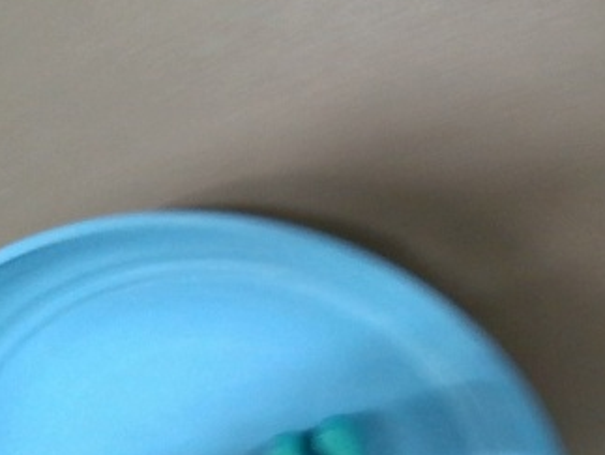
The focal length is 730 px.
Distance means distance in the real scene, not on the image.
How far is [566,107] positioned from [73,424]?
6.10 inches

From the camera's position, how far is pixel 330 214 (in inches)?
7.41

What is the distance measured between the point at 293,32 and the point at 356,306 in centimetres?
6.8

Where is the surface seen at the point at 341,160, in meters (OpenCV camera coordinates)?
(0.010, -0.017, 0.185)

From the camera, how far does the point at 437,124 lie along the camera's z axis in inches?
7.09

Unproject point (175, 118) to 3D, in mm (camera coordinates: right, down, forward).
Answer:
(-31, -26, 188)

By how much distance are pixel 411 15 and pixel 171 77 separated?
2.36 inches

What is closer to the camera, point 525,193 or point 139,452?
point 525,193

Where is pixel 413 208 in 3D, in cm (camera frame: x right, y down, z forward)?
(2.8, -0.5, 18.5)

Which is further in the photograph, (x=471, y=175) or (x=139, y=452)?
(x=139, y=452)

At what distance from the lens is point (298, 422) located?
0.644 ft

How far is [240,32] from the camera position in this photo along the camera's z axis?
0.596 ft

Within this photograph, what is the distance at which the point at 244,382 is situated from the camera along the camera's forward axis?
0.196 meters

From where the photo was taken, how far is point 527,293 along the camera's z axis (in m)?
0.186

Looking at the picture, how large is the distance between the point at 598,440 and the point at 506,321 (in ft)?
0.149

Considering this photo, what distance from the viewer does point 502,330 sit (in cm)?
18.9

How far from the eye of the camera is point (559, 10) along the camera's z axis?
17.1cm

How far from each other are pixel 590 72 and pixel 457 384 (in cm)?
8.4

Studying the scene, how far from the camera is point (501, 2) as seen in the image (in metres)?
0.173

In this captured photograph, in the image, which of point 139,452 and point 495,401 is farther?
point 139,452

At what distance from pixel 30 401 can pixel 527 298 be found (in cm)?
13.7
